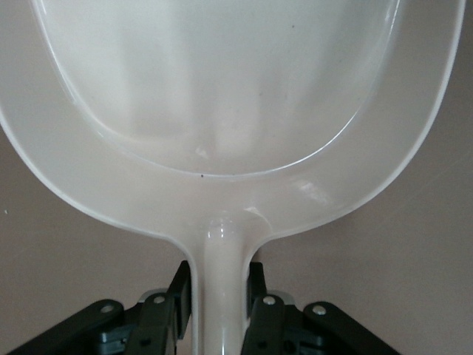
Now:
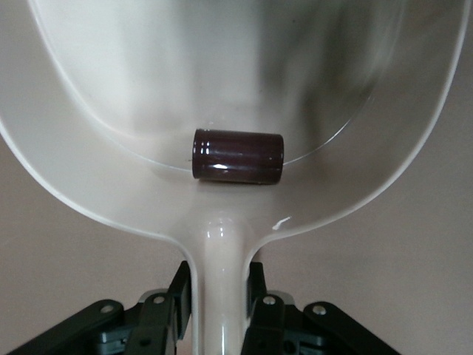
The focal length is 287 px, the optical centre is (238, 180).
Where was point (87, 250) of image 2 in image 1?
[94, 254]
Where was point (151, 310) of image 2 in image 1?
on the gripper
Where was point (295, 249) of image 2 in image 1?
[301, 251]
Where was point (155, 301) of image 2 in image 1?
on the gripper
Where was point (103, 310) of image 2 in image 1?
on the gripper
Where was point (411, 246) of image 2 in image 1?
[417, 247]
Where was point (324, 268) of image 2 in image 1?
[330, 270]
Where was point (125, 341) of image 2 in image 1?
on the gripper
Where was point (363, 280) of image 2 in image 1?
[370, 282]
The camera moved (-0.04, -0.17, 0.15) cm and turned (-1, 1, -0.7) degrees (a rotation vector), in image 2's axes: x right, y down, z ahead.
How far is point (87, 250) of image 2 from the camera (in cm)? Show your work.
Same point in image 1: (94, 254)
Lens distortion: small
Corrected for the turn = (94, 254) rotated by (1, -1, 0.7) degrees = (87, 248)
Shift in y = 248 - 250 = -2 px, too small to triangulate
Depth ≈ 21.1 cm
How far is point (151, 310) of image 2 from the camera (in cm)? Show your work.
Same point in image 1: it moves with the camera, so can't triangulate
Depth ≈ 11.0 cm
